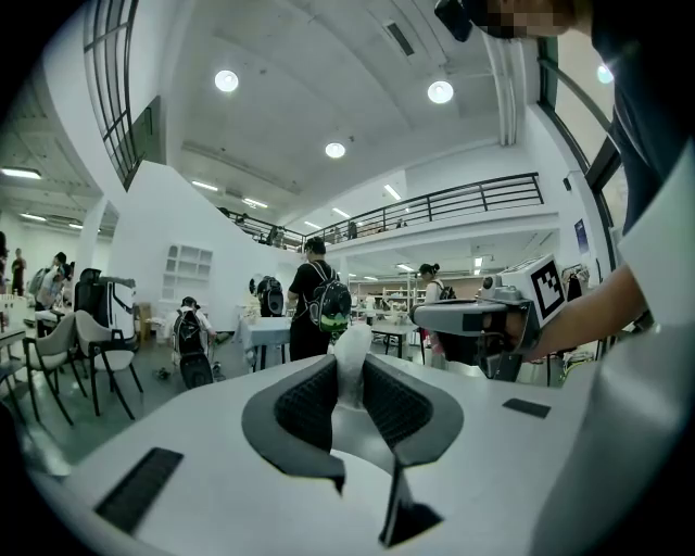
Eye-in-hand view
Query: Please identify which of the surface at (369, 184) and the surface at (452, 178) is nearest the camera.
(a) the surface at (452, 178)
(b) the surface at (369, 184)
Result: (a) the surface at (452, 178)
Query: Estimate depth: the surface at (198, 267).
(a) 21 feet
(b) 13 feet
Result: (b) 13 feet
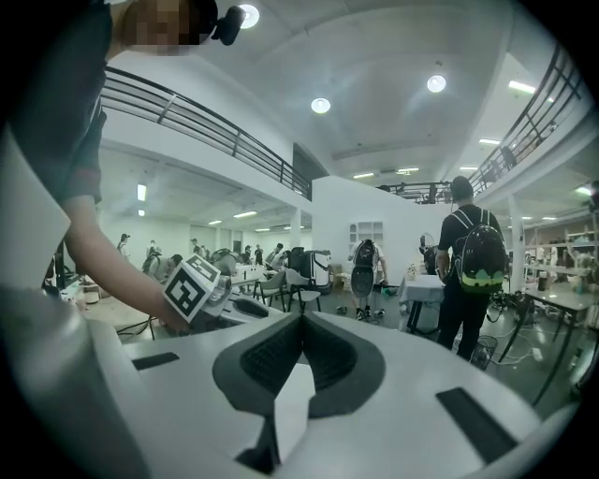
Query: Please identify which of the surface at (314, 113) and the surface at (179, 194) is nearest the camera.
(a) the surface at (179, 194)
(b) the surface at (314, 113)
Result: (a) the surface at (179, 194)
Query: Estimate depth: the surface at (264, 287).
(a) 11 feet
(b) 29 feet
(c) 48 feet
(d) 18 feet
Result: (a) 11 feet
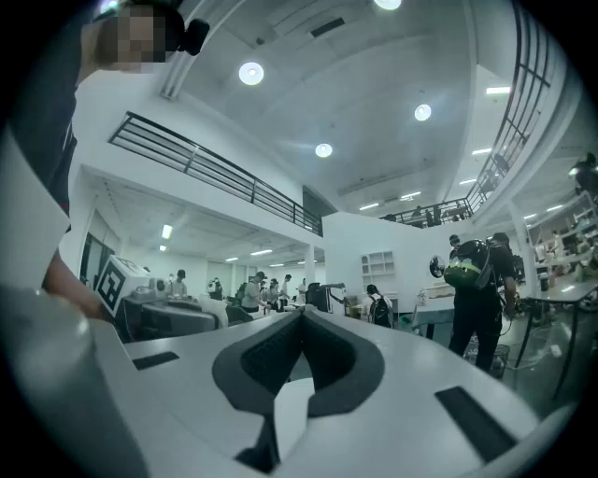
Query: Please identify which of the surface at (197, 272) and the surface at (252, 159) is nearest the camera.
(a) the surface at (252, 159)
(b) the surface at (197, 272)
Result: (a) the surface at (252, 159)
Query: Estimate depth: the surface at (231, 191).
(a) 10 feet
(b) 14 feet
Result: (b) 14 feet
